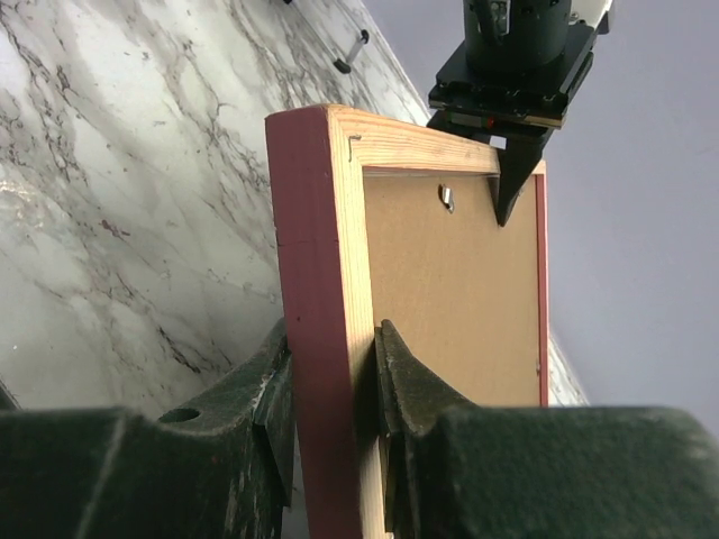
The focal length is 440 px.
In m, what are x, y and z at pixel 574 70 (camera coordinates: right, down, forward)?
(0.119, -0.114, 0.244)

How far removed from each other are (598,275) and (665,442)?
82.8 cm

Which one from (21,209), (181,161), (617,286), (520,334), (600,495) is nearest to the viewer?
(600,495)

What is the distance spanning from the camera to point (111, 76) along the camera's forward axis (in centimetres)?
25.7

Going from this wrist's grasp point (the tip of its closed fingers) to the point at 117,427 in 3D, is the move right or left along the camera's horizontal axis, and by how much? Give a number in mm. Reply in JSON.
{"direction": "left", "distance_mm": 16}

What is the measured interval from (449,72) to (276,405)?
242 mm

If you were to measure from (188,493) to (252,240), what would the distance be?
25.2 centimetres

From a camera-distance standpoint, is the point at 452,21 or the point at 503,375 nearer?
the point at 503,375

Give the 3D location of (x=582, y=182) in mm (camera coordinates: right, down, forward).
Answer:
(361, -149, 720)

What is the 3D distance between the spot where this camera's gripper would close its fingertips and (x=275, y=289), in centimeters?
15.4

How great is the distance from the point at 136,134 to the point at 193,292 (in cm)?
10.0

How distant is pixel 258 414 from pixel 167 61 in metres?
0.304

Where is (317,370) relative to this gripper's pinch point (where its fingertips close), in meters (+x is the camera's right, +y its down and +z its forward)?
(-0.006, 0.006, -0.032)

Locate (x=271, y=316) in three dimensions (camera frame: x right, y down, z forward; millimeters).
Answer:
(-58, 28, 281)

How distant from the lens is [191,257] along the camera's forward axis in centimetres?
25.0

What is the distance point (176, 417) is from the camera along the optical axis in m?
0.070

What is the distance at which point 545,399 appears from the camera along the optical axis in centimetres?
44.7

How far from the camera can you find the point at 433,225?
206 mm

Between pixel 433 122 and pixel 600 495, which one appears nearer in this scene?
pixel 600 495

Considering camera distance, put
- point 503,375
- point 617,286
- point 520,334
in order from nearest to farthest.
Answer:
1. point 503,375
2. point 520,334
3. point 617,286

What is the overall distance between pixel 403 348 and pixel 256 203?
228 millimetres

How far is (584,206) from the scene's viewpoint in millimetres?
731

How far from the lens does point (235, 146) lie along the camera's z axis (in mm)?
320

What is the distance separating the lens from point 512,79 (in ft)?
0.809

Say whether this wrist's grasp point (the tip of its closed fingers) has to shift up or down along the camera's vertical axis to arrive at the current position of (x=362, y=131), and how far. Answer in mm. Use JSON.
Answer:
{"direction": "up", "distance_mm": 58}

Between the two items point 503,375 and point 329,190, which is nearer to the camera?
point 329,190

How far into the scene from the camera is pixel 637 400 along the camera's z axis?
0.813 metres
